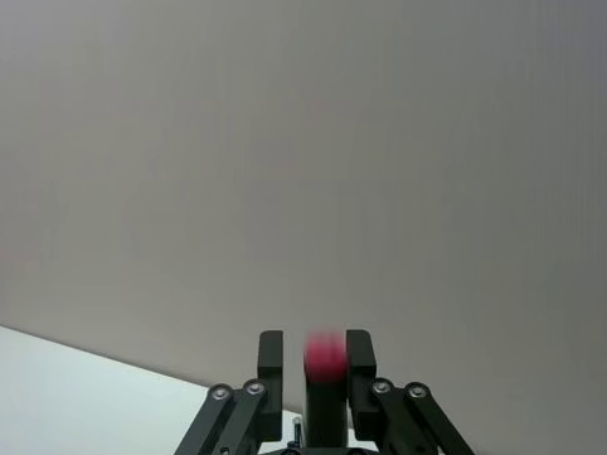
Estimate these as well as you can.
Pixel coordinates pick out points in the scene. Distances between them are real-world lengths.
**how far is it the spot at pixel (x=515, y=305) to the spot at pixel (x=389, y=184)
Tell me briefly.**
Straight line: 11.1 cm.

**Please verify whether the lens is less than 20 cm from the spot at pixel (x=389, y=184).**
no

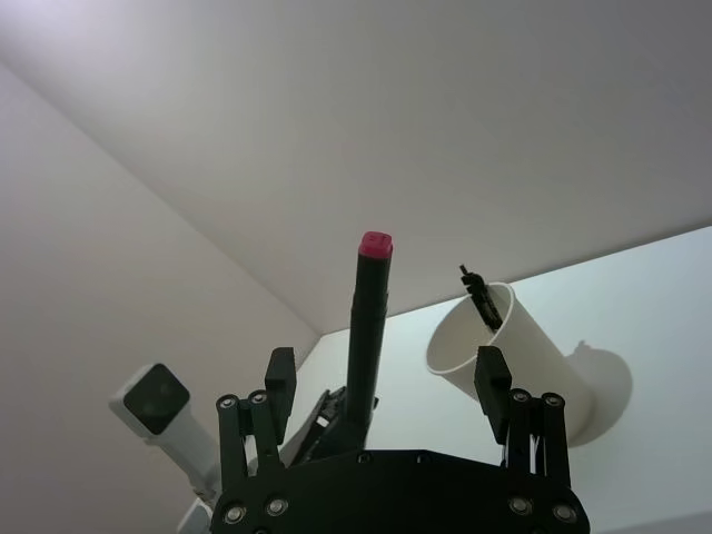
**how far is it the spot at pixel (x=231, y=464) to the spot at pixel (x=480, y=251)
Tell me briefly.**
Straight line: 49.2 cm.

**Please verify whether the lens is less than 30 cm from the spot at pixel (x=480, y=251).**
no

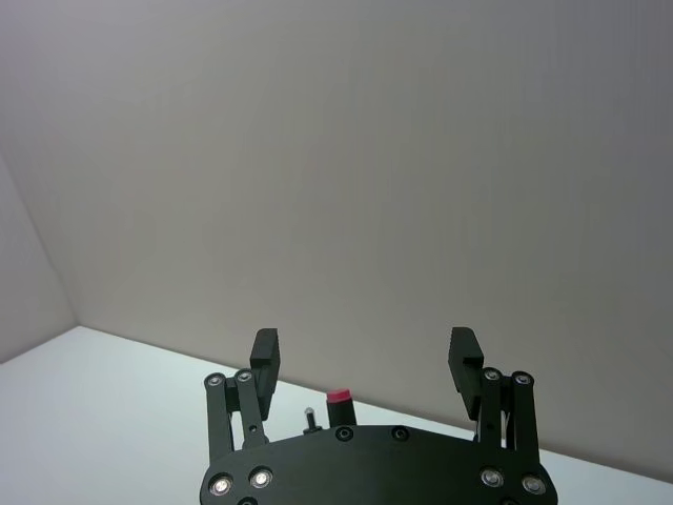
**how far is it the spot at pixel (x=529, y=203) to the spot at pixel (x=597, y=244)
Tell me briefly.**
Straight line: 5.1 cm.

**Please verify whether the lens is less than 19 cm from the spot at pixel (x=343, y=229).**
no

